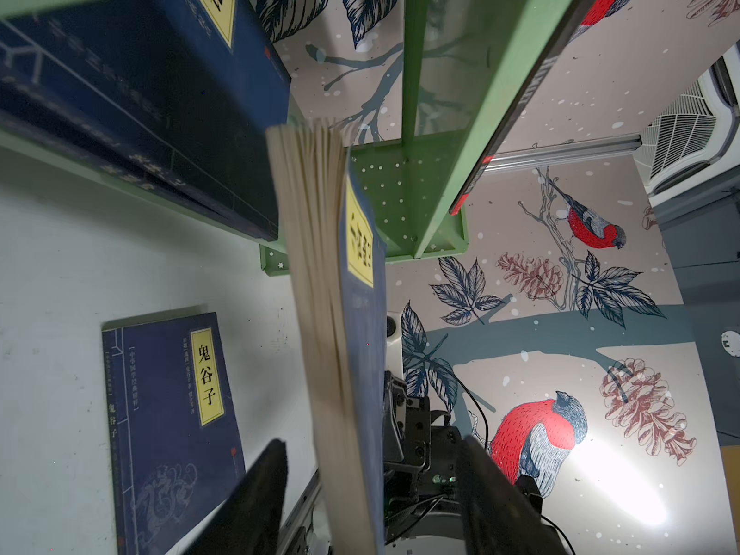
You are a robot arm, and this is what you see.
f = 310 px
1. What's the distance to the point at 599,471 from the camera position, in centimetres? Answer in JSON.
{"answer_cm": 74.8}
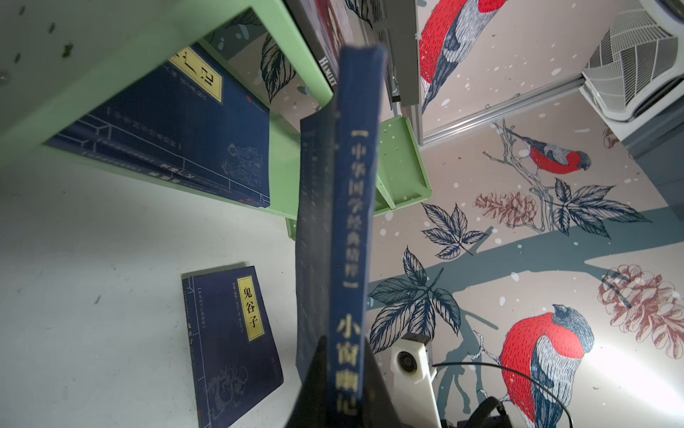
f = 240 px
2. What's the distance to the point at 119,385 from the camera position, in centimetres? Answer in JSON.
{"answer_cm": 22.8}
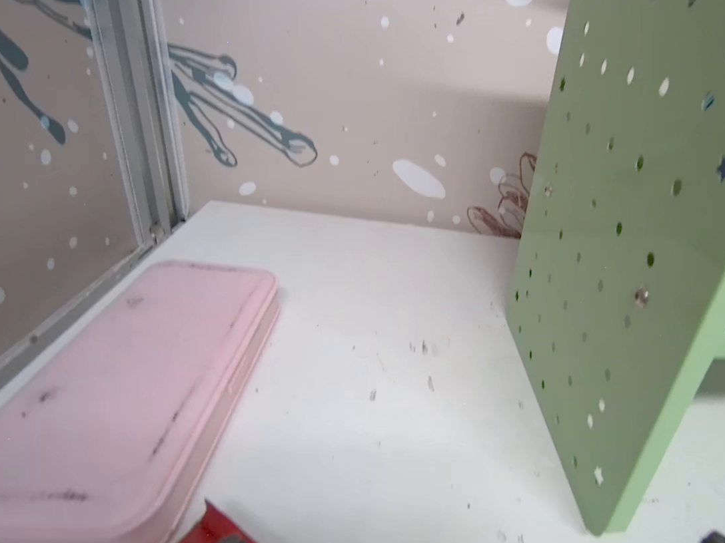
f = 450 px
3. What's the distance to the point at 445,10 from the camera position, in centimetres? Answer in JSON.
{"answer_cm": 44.6}
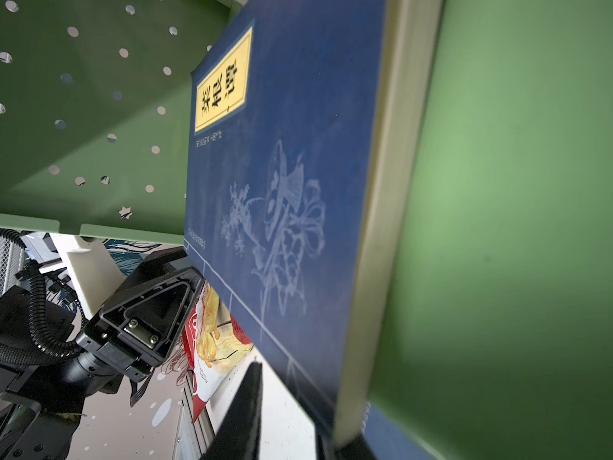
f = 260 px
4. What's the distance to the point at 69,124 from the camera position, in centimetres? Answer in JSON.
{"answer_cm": 17.0}
